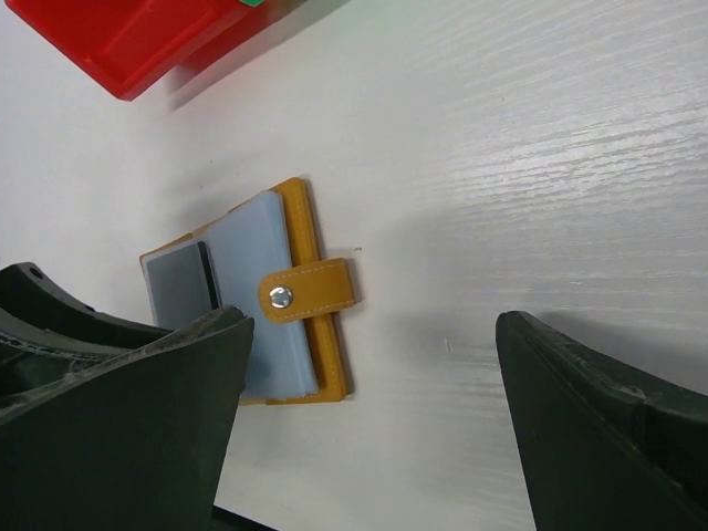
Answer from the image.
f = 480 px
**What's the extra depth of the spot at pixel 154,382 beyond the spot at pixel 74,419?
[1] 3.4 cm
[2] 2.2 cm**
[2]

**What's the depth of the spot at pixel 483,455 in this frame?
[1] 36.7 cm
[2] 17.2 cm**
[2]

**The spot at pixel 142,279 closer than the spot at pixel 526,434?
[1] No
[2] Yes**
[1]

**The spot at pixel 333,355 — depth?
[1] 14.2 cm
[2] 21.0 cm**
[2]

